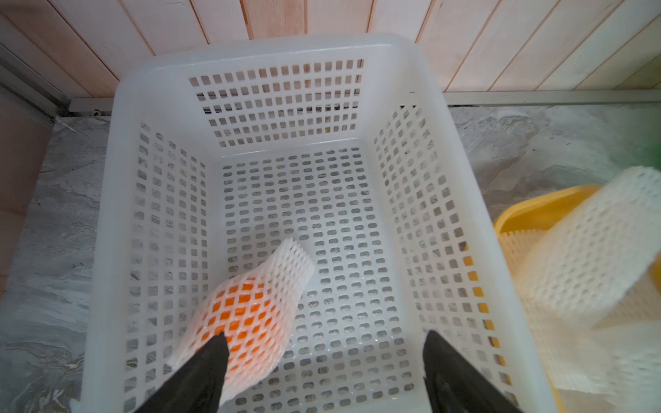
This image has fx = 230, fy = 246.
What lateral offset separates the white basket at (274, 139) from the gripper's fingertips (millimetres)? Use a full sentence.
The off-center distance of the white basket at (274, 139) from the gripper centerline is 60 mm left.

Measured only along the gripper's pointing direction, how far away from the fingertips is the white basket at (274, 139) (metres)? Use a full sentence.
Moving straight along its axis, the tool tip reaches the level of the white basket at (274, 139) after 0.219 m.

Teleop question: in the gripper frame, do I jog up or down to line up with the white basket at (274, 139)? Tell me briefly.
Move the gripper up.

